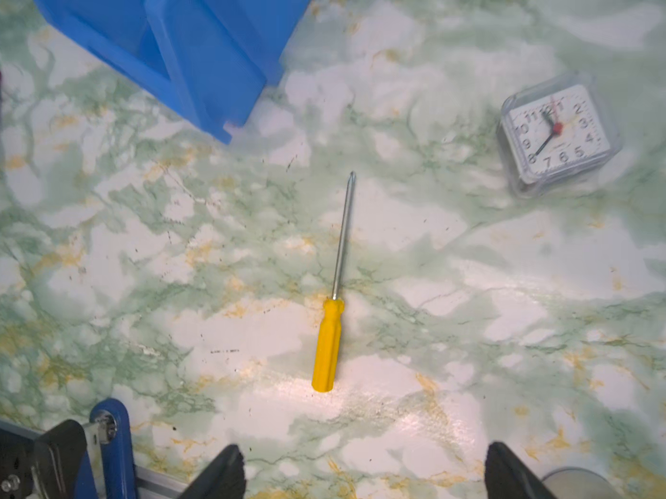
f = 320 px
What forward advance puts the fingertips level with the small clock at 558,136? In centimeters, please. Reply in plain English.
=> The forward distance from the fingertips along the gripper's axis to the small clock at 558,136 is 16.6 centimeters.
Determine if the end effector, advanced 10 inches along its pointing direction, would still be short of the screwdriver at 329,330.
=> no
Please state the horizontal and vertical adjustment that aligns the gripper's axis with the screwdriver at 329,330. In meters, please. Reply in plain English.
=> To line the gripper up with the screwdriver at 329,330 in its own frame, it should move 0.018 meters left and 0.061 meters down.
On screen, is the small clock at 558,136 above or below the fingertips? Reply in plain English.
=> The small clock at 558,136 appears above the fingertips in the picture.
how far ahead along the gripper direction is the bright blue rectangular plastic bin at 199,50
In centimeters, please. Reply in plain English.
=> The axial distance from the jaws to the bright blue rectangular plastic bin at 199,50 is 16.8 centimeters.
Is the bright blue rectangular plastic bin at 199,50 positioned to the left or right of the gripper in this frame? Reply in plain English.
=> To reach the bright blue rectangular plastic bin at 199,50, the hand has to go left.
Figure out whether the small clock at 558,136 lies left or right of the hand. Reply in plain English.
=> To center on the small clock at 558,136, the arm must translate right.
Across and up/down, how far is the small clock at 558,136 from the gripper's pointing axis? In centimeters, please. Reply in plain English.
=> The alignment correction needed for the small clock at 558,136 in the tool frame is 13.6 centimeters right and 7.1 centimeters up.
